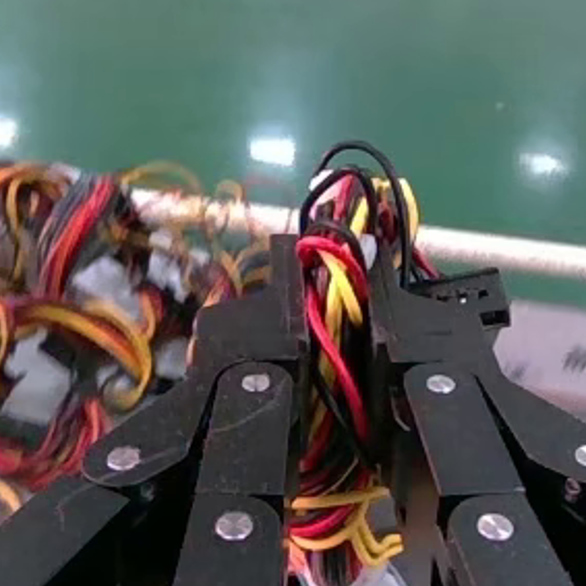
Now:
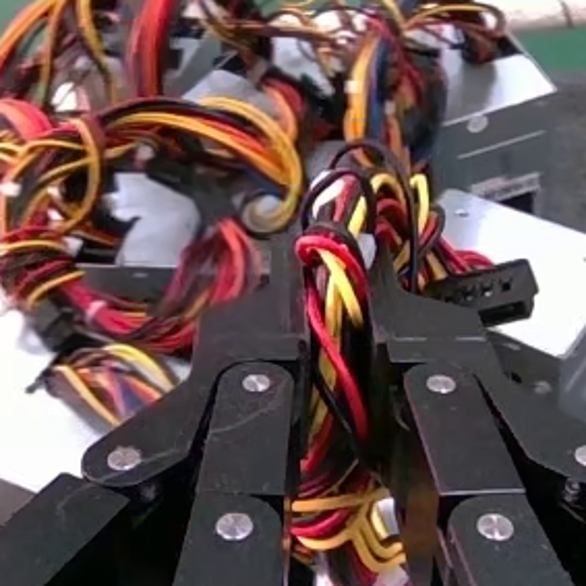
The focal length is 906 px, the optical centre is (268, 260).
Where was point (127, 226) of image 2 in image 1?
[16, 380]
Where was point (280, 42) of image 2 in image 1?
[156, 257]
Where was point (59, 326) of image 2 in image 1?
out of view
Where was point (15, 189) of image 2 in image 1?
out of view
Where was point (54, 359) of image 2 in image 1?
out of view
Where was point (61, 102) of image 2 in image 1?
out of view
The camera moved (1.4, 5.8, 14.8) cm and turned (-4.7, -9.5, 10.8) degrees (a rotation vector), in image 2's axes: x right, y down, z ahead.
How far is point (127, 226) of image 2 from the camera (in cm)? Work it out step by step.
Same point in image 1: (16, 380)
Lens distortion: small
Without the rotation = (16, 380) rotated by (4.7, 9.5, -10.8) degrees = (192, 332)
Disparity in y = 332 - 226 = 106 px
Pixels from centre = 332 - 260 = 72 px
Depth = (focal length * move down - pixels from centre * move ahead) / disparity = (906 * 5.8 - 72 * 14.8) / 106 = (5254.8 - 1065.6) / 106 = 4189.2 / 106 = 39.5 cm
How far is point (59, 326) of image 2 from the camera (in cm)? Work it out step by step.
Same point in image 1: out of view, so can't triangulate
Depth by eye ≈ 33.6 cm
